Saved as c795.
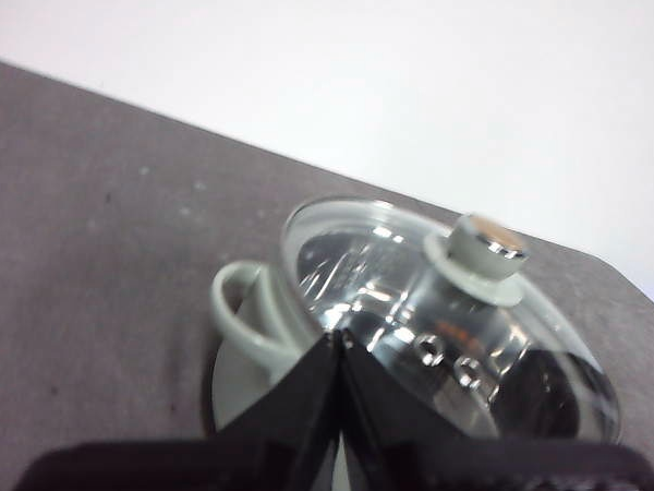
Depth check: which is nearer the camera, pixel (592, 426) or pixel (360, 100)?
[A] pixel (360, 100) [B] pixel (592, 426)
B
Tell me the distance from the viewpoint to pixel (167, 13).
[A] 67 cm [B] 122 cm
A
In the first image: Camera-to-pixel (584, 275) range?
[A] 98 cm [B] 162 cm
A
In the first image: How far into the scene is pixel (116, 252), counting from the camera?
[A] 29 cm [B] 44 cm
B
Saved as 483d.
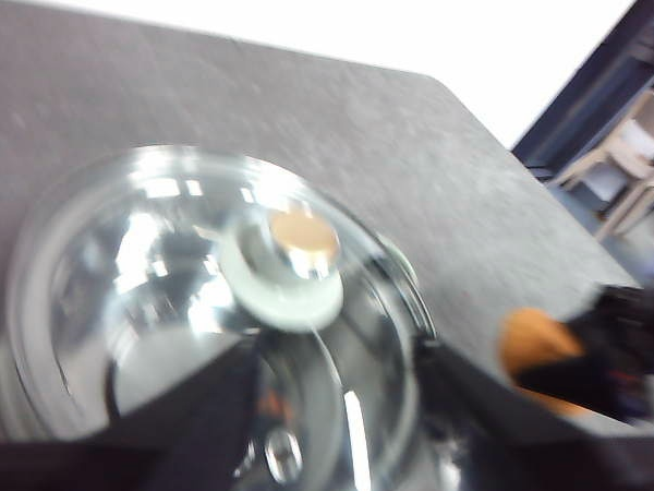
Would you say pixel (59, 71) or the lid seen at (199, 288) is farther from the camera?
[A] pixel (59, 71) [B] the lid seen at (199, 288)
A
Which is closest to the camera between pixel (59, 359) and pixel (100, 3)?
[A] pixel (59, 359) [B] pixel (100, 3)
A
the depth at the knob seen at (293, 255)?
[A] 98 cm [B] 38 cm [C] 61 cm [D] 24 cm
D
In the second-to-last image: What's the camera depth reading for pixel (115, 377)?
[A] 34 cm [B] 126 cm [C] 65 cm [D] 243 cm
A
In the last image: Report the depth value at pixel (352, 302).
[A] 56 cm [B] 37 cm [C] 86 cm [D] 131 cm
B
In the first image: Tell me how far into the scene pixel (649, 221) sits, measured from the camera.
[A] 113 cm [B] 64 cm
A
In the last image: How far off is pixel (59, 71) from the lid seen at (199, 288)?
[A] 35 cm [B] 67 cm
A
